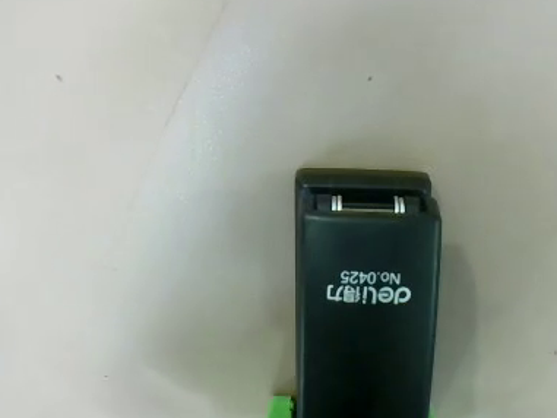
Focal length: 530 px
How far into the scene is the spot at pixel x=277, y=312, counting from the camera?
14.4 cm
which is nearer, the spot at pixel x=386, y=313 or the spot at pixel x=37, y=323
the spot at pixel x=386, y=313
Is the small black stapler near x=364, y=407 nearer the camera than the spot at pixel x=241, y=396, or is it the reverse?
the small black stapler near x=364, y=407
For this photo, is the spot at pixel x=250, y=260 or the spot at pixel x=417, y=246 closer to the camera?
the spot at pixel x=417, y=246
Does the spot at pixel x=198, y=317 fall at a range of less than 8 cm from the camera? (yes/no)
no
